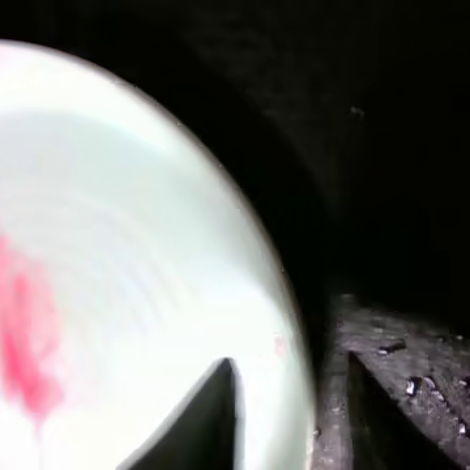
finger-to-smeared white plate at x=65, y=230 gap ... 8.3 cm
